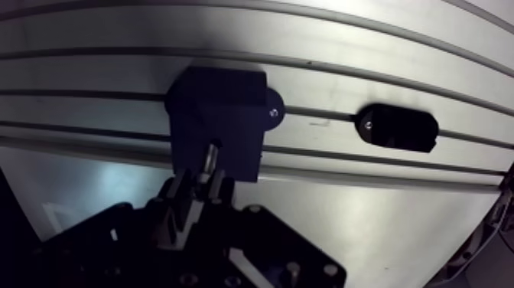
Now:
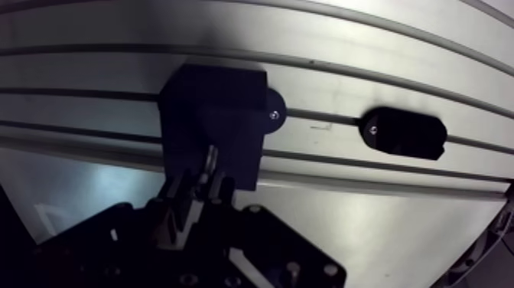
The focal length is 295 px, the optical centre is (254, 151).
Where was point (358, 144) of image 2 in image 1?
[354, 139]
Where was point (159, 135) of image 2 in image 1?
[168, 133]
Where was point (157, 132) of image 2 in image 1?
[166, 131]
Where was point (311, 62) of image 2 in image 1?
[309, 63]
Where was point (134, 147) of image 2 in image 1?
[141, 145]
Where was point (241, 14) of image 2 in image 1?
[241, 19]
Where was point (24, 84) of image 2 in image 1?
[33, 86]
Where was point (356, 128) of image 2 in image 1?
[353, 124]
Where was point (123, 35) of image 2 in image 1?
[131, 39]
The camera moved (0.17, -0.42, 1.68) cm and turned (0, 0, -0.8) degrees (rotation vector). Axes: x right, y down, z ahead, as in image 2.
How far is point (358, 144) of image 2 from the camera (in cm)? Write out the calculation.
In image 1: (354, 139)
Lens distortion: too large to triangulate
Estimated depth ≈ 29.0 cm
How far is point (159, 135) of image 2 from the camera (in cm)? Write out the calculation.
In image 1: (168, 133)
Lens distortion: small
Corrected for the turn = (168, 133) rotated by (0, 0, 0.8) degrees = (168, 132)
Shift in x = 168 − 159 = 9 px, too small to triangulate
Estimated depth ≈ 29.2 cm
